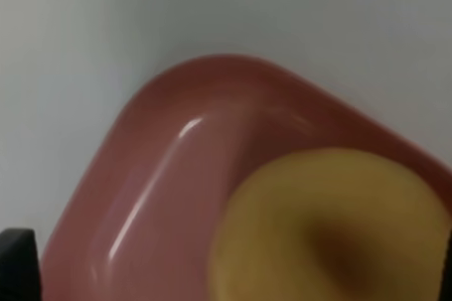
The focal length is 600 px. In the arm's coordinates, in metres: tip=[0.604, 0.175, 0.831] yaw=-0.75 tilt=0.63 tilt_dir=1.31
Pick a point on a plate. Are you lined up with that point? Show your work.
Plate: at (159, 202)
Going straight down, the gripper lands at: (303, 253)
Offset right in the picture ≈ -0.057 m
Offset up in the picture ≈ 0.017 m
Picture right, in the arm's axes = (cos(yaw), sin(yaw)) = (cos(-0.75), sin(-0.75)) = (0.732, -0.682)
Picture up, in the arm's axes = (-sin(yaw), cos(yaw)) = (0.682, 0.732)
Move = offset right · picture right + offset up · picture up = -0.057 · (0.732, -0.682) + 0.017 · (0.682, 0.732) = (-0.030, 0.051) m
New position = tip + move = (0.604, 0.175) + (-0.030, 0.051) = (0.574, 0.226) m
Length of the move = √((-0.030)² + 0.051²) = 0.059 m
Lined up (within 0.02 m)? 0.059 ≥ 0.02, so no
